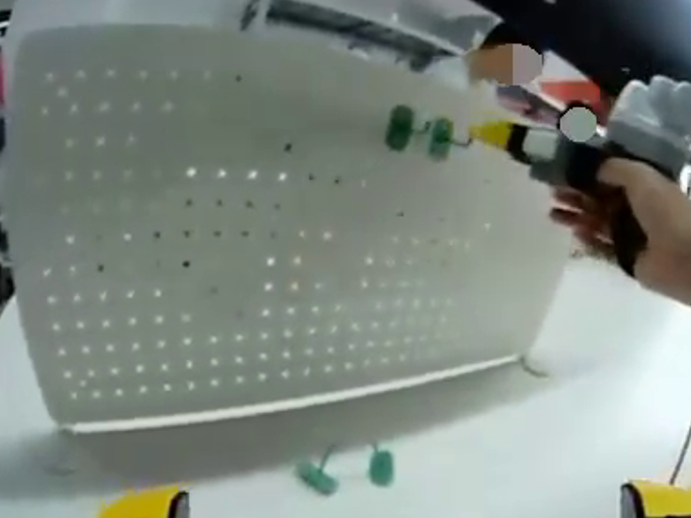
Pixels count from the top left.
Operator: please estimate depth for the white pegboard mounting plate near <233, 231>
Use centimeters. Answer in JSON.
Robot: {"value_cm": 32.3}
Operator: Looking at this photo, what's the depth of point <139, 69>, in centimeters? Answer in JSON.
Robot: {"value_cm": 23.7}
Operator: Point <193, 108> and point <424, 148>: how much farther off is the second one, in centimeters? Answer in JSON.
Robot: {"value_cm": 10.1}
Operator: How far does point <493, 502> lie from the point of view of this shot, in centimeters? Answer in JSON.
Robot: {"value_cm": 31.5}
Operator: The white pegboard mounting plate near <233, 231> from point <440, 386>, distance, in centimeters? Answer in JSON.
Robot: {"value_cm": 35.5}
